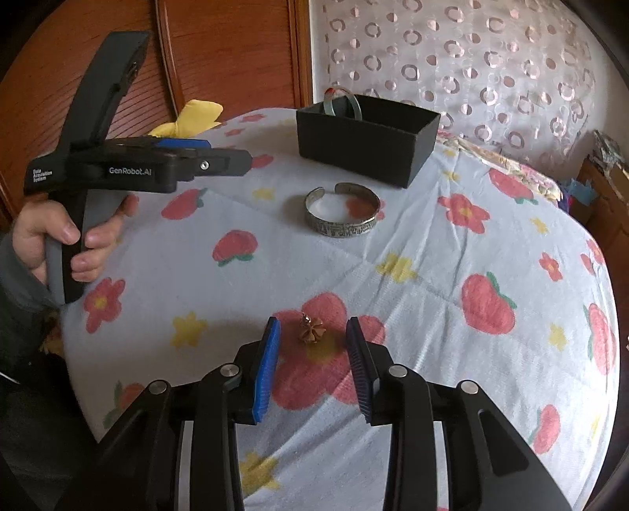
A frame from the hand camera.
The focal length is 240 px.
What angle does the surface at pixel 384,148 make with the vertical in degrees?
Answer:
1°
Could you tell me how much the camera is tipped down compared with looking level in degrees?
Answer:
49°
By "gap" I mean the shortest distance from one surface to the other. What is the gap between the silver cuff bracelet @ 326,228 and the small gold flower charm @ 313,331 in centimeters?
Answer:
6 cm
